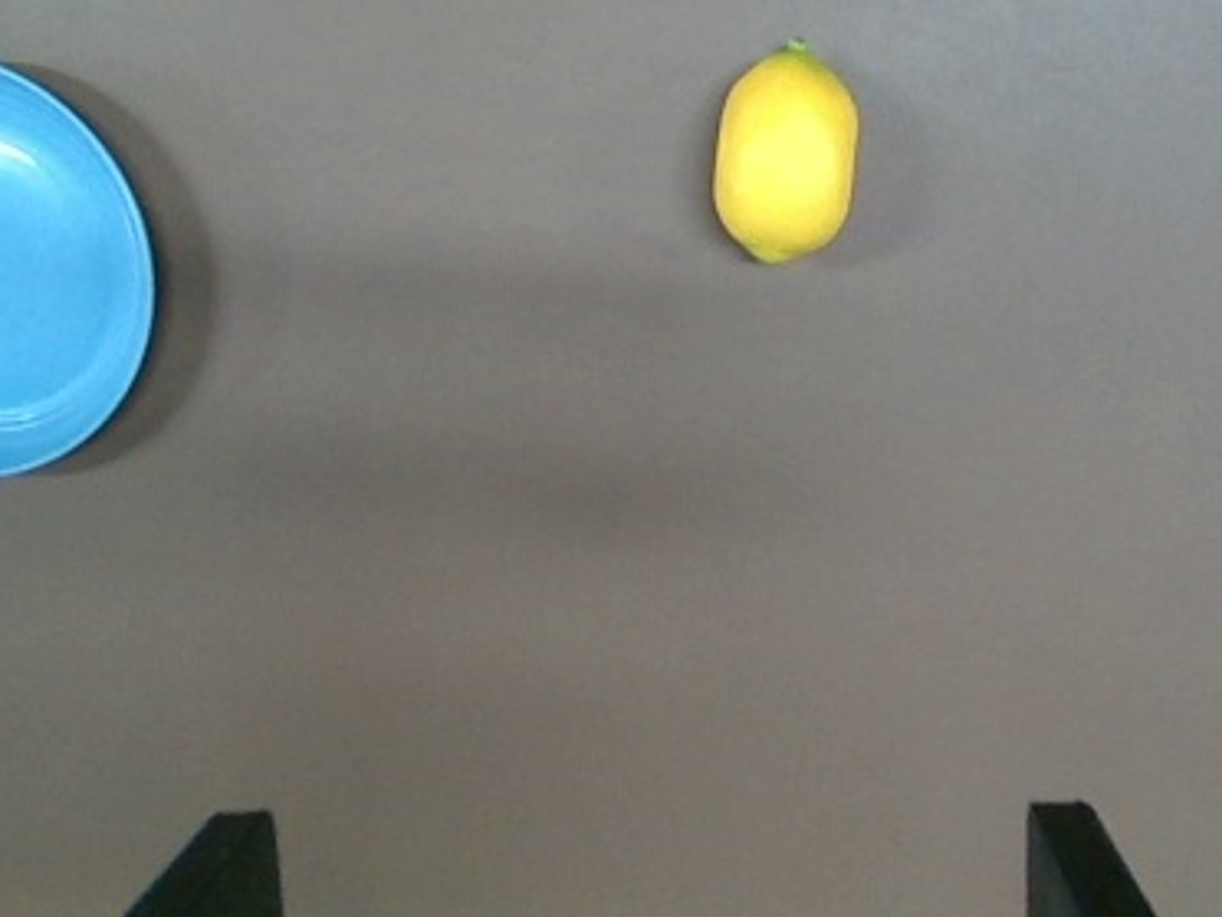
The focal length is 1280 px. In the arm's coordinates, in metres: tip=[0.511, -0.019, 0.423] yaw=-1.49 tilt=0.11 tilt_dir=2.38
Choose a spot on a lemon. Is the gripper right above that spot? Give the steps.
Lemon: at (786, 126)
Spot straight below the gripper: (785, 313)
Error right in the image ≈ 0.003 m
Error up in the image ≈ 0.085 m
Image right, in the arm's axes = (cos(yaw), sin(yaw)) = (cos(-1.49), sin(-1.49)) = (0.081, -0.997)
Image up, in the arm's axes = (-sin(yaw), cos(yaw)) = (0.997, 0.081)
Move = error right × image right + error up × image up = 0.003 × (0.081, -0.997) + 0.085 × (0.997, 0.081) = (0.085, 0.004) m
Target = tip + move = (0.511, -0.019) + (0.085, 0.004) = (0.596, -0.015) m
Distance to move = √(0.085² + 0.004²) = 0.085 m
Lined up (within 0.02 m)? 0.085 ≥ 0.02, so no
